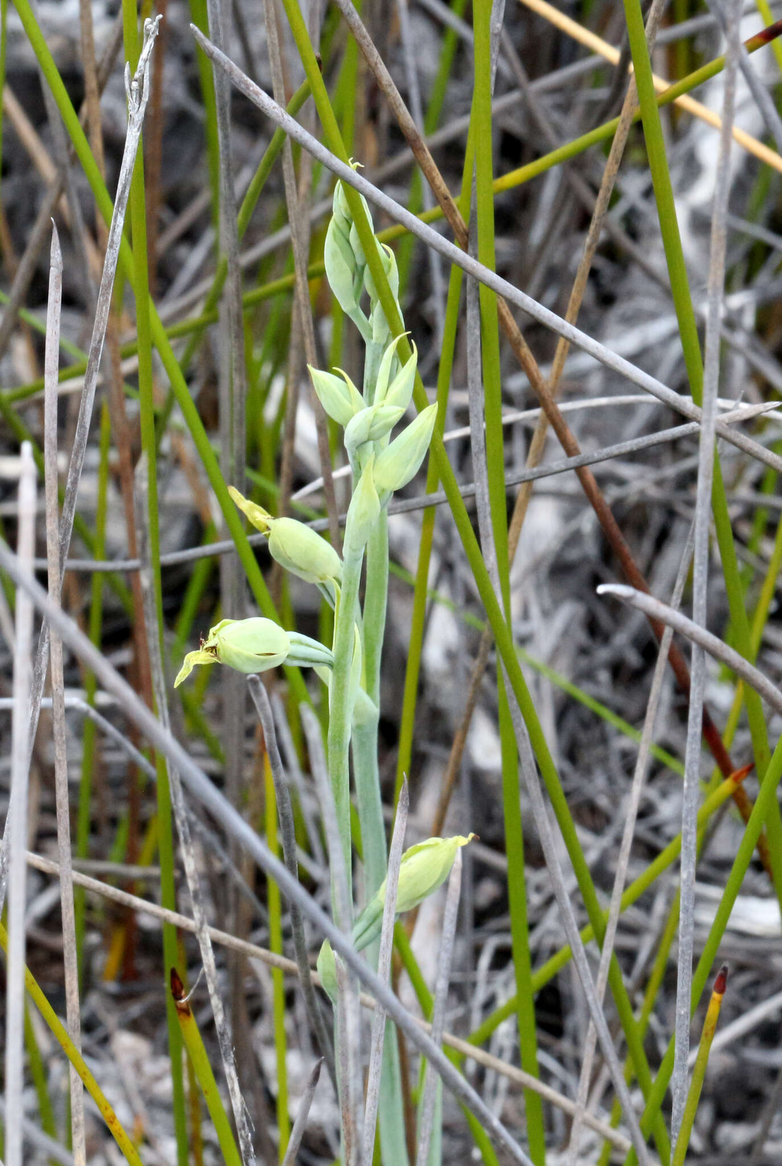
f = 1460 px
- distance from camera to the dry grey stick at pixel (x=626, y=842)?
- 23.4 cm
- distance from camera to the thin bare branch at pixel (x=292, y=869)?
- 20.4 cm
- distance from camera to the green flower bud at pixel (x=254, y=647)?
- 19.1 cm
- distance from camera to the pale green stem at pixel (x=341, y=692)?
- 19.7 cm
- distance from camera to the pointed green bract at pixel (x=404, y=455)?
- 19.4 cm
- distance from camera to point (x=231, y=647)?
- 19.0 cm
